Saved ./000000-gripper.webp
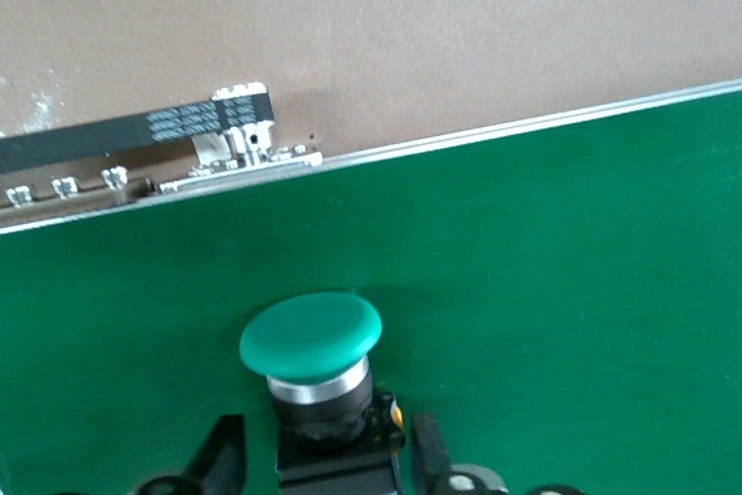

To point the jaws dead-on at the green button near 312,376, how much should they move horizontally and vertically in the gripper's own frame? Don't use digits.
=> Left by zero centimetres, up by three centimetres
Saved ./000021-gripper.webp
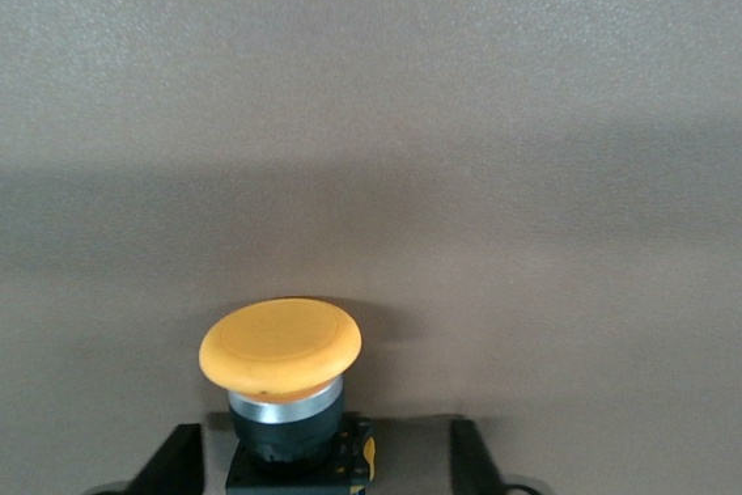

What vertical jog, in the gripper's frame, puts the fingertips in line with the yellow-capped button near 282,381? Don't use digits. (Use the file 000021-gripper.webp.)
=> Up by four centimetres
